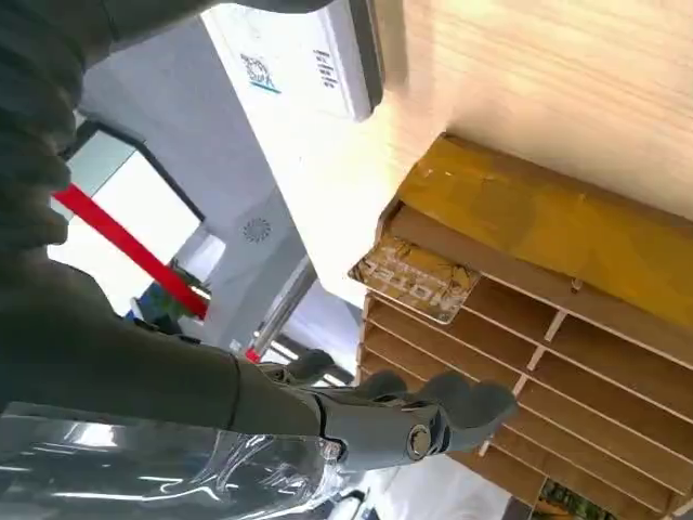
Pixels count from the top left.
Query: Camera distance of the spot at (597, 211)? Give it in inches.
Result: approximately 9 in
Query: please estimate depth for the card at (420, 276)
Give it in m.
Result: approximately 0.23 m
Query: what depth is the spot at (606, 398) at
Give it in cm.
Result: approximately 23 cm
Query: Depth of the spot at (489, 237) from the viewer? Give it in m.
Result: approximately 0.23 m
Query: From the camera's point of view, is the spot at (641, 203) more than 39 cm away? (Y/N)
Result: N
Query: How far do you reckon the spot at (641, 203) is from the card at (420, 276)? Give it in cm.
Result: approximately 12 cm
